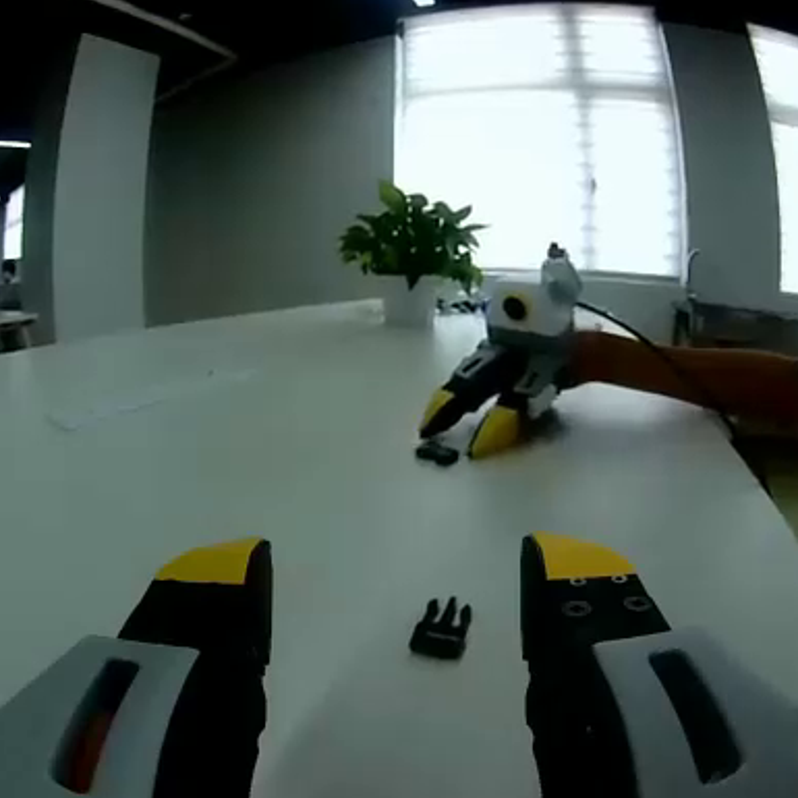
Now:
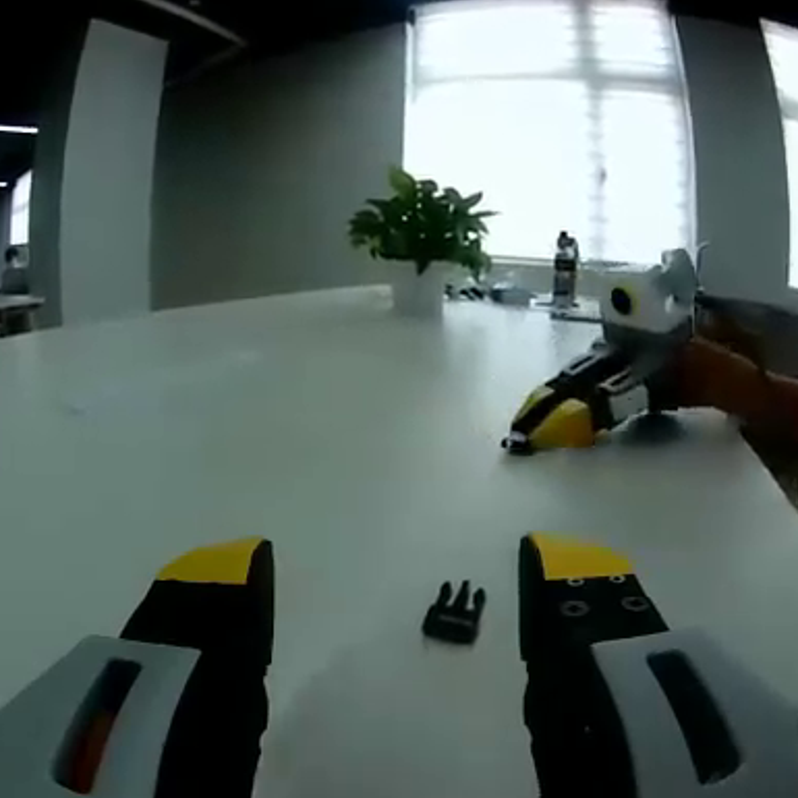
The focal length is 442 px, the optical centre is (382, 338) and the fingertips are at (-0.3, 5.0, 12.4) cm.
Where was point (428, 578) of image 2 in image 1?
[417, 594]
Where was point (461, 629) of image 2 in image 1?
[448, 644]
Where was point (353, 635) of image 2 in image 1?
[344, 649]
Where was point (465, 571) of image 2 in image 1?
[453, 583]
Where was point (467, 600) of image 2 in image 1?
[454, 616]
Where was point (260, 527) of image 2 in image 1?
[256, 529]
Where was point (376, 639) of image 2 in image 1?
[367, 651]
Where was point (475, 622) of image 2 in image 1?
[462, 638]
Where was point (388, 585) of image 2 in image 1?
[378, 600]
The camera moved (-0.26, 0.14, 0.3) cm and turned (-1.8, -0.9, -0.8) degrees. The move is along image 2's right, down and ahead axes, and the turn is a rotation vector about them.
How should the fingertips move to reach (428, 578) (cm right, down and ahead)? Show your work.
Same point in image 1: (417, 594)
Lens distortion: too large to triangulate
Depth by eye ≈ 17.0 cm
Right of the camera ≈ 2.0 cm
Down from the camera ≈ 10.3 cm
Offset = (right, down, depth) − fingertips = (2.0, 10.3, 17.0) − (-0.3, 5.0, 12.4) = (2.3, 5.3, 4.6) cm
If I closed now, would that point be between the fingertips? no
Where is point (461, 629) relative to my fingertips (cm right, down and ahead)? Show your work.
Same point in image 1: (448, 644)
Lens distortion: large, but it has little effect on this depth
Without the rotation = (448, 644) rotated by (1.8, 0.9, 0.8) degrees = (450, 625)
Disparity in x = 450 − 461 = -11 px
Pixels from centre = 450 − 382 = 68 px
Depth = (focal length × move right − pixels from centre × move ahead) / disparity = (442 × (-0.26) − 68 × 0.3) / (-11) = (-114.92 − 20.4) / (-11) = -135.32 / (-11) = 12.3 cm
Right of the camera ≈ 2.6 cm
Down from the camera ≈ 9.7 cm
Offset = (right, down, depth) − fingertips = (2.6, 9.7, 12.3) − (-0.3, 5.0, 12.4) = (2.9, 4.7, -0.1) cm
If I closed now, would that point be between the fingertips? no
